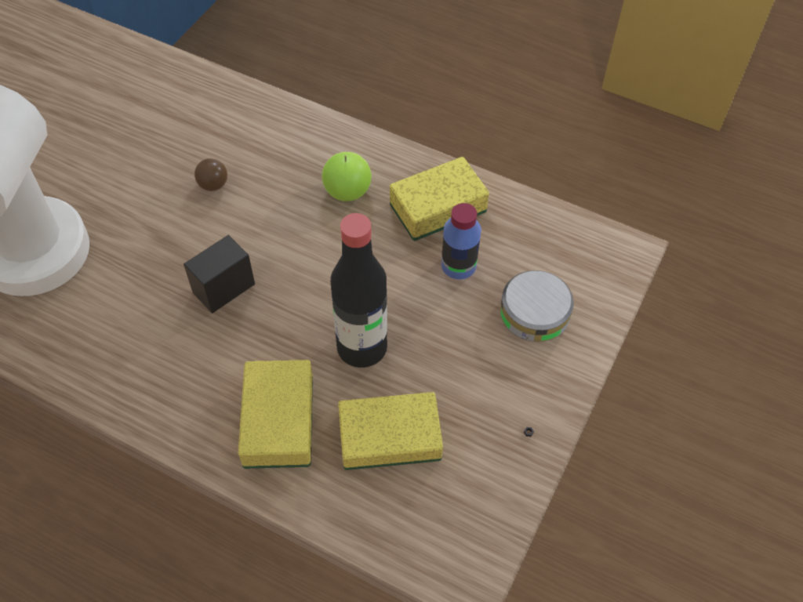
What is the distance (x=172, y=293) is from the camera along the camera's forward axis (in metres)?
1.14

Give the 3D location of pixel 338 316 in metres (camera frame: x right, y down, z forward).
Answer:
(-0.069, 0.017, 1.008)

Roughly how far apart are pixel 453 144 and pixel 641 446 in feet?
2.92

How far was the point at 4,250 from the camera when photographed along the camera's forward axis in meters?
1.10

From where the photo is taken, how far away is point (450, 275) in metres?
1.15

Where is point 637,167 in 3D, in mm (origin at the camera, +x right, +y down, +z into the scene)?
(582, -329, 2280)

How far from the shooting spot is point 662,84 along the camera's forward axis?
2.32 metres

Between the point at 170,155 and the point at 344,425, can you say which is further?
the point at 170,155

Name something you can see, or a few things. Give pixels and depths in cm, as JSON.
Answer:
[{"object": "bottle", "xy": [359, 296], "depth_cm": 96.2}, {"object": "block", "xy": [219, 273], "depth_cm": 107.8}]

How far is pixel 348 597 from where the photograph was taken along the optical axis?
1.70m

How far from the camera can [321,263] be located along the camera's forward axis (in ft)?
3.82

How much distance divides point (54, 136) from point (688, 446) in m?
1.32

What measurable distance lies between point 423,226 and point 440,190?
2.10 inches

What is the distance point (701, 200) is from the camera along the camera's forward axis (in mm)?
2224

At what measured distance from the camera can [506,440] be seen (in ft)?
3.39

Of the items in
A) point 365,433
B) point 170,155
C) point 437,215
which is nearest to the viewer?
point 365,433

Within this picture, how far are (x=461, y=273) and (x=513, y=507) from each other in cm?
30.0

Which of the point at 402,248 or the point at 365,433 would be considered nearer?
the point at 365,433
